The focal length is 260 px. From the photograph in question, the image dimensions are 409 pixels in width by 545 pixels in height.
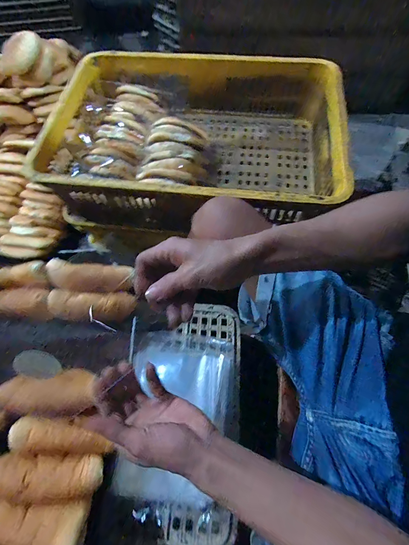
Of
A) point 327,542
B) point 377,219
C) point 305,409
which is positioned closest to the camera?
point 327,542

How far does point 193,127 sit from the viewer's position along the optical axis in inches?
24.83

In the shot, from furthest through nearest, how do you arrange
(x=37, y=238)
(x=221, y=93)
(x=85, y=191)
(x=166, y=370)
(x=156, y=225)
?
(x=37, y=238) > (x=221, y=93) > (x=156, y=225) > (x=85, y=191) > (x=166, y=370)

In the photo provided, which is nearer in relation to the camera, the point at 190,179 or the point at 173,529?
the point at 173,529

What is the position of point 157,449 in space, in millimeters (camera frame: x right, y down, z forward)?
(-46, 172, 251)

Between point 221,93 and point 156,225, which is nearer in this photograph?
point 156,225

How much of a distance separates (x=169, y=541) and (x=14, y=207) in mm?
973

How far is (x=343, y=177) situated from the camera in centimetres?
45.7

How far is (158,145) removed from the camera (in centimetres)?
59.3

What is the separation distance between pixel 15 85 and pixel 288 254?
3.590 feet

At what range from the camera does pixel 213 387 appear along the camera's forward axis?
1.548 ft

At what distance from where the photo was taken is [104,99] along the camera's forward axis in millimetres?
646

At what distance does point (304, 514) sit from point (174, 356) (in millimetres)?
295

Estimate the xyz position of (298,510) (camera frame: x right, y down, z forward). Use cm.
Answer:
(8.8, 22.3, 24.2)

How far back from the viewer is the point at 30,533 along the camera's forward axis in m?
0.32

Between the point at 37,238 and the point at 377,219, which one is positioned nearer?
the point at 377,219

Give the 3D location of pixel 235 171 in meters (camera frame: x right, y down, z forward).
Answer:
(0.079, -0.256, 0.650)

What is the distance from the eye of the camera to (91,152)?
594 mm

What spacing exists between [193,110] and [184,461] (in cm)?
80.0

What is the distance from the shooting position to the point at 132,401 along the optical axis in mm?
319

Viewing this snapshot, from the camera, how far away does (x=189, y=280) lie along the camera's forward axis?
0.918ft

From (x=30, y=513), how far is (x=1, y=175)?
992mm

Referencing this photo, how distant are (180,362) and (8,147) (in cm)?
99.2
